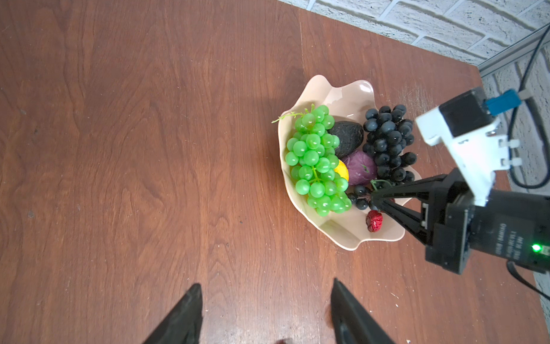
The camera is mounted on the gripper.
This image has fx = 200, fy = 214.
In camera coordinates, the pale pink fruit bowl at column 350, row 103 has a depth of 35cm.
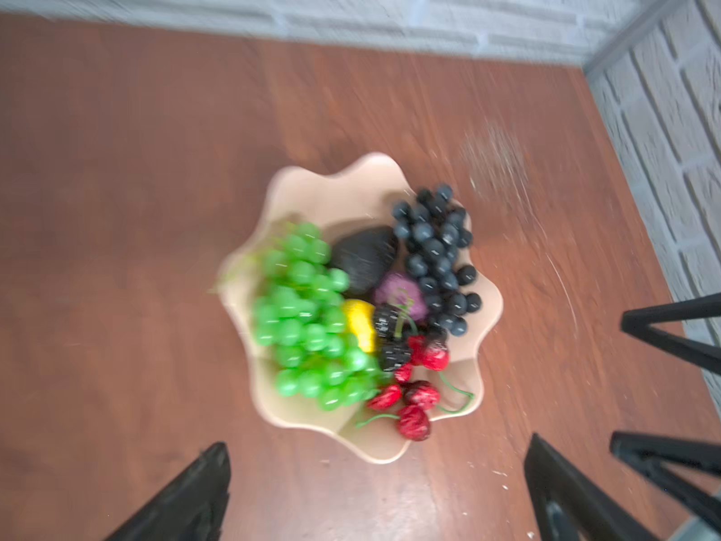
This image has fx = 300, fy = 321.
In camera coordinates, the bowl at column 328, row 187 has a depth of 29cm.
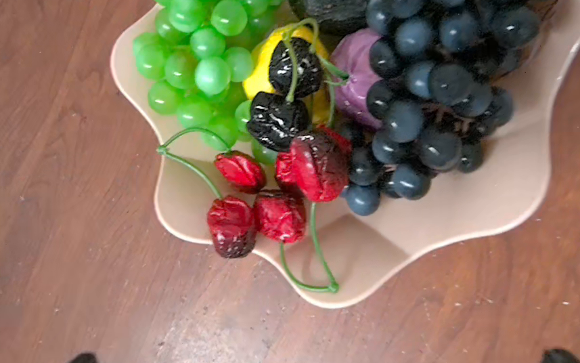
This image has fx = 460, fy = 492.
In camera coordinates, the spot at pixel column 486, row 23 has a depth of 19cm.
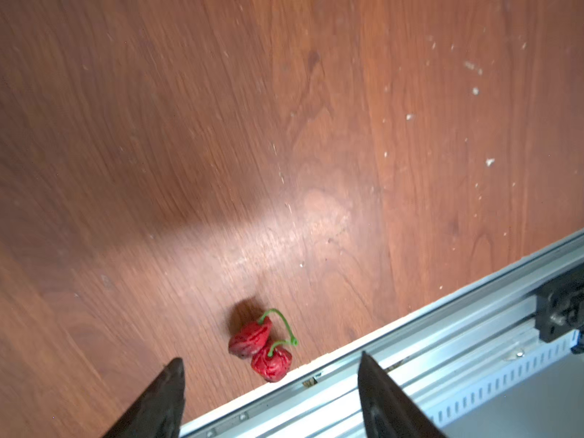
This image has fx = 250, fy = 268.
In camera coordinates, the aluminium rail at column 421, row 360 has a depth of 26cm.
